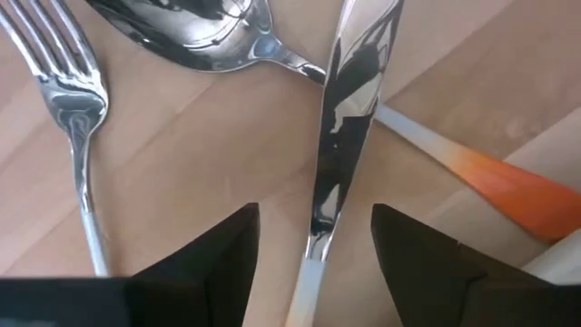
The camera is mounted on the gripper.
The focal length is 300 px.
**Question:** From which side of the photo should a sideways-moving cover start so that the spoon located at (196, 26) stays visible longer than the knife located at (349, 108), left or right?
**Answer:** right

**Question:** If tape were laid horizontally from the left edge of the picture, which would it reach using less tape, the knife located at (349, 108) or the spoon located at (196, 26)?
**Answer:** the spoon

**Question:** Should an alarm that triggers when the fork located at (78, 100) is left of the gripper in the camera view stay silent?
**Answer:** no

